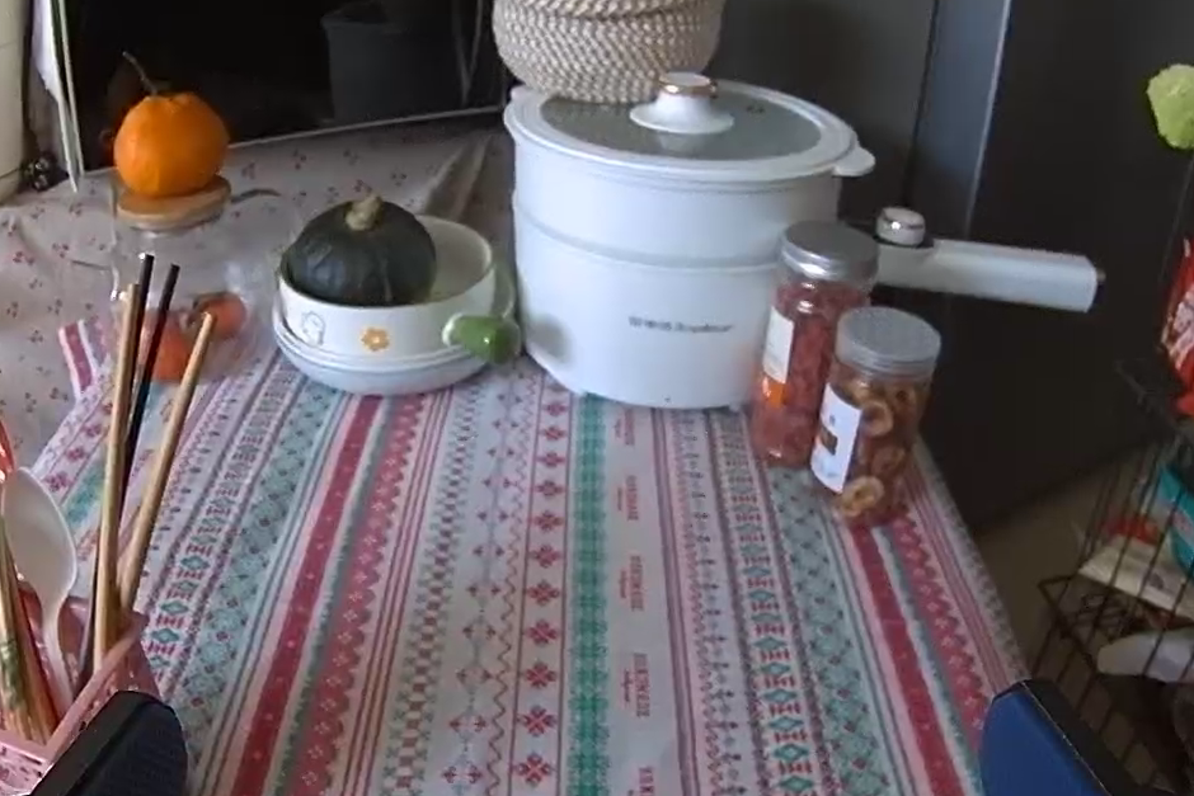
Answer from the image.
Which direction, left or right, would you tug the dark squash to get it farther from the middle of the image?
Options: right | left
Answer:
left
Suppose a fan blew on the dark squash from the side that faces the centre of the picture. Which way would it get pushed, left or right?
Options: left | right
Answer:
left
